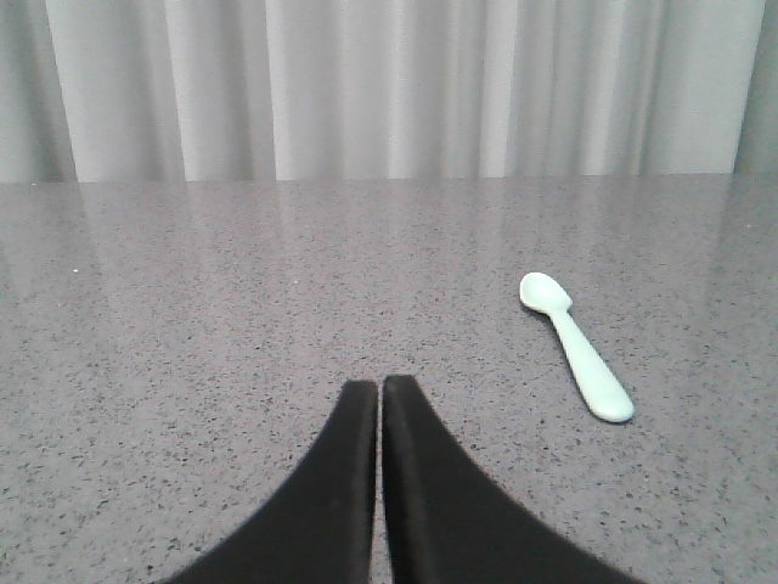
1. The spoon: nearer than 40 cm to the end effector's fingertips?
Yes.
